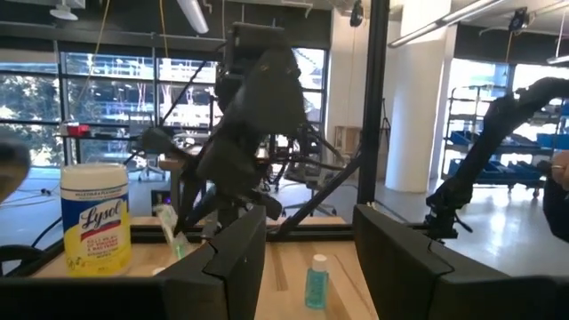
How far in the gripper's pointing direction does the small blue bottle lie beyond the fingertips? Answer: 29 cm
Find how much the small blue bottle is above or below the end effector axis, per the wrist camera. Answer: Down 28 cm
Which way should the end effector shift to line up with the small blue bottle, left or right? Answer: Right
